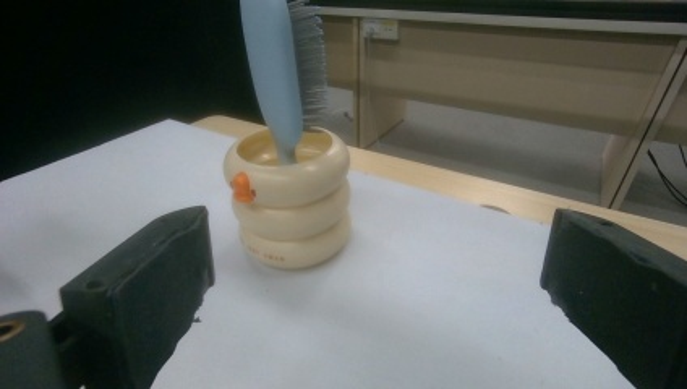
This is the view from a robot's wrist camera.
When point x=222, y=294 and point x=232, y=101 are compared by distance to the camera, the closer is point x=222, y=294.
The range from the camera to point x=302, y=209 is 27 cm.
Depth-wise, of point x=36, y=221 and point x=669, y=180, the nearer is point x=36, y=221.
